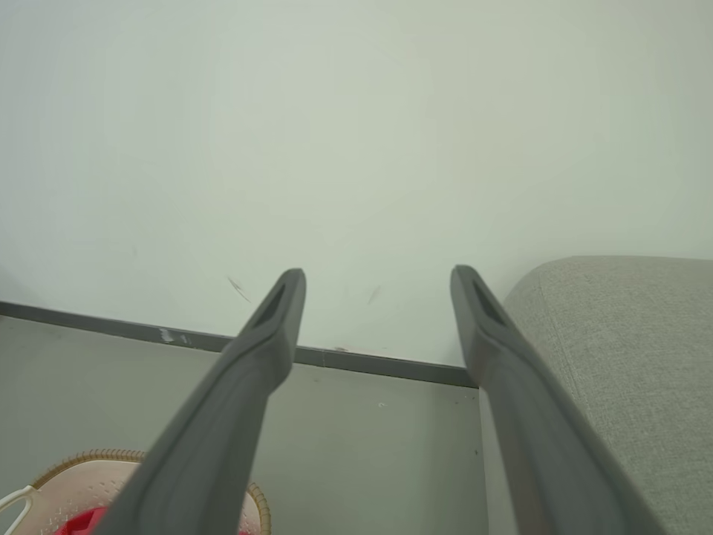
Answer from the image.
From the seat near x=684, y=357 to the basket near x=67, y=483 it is 62.4 cm.
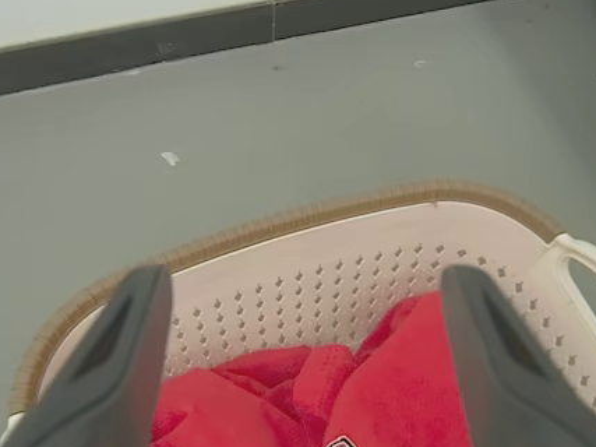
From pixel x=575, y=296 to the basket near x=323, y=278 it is 13.8 cm.
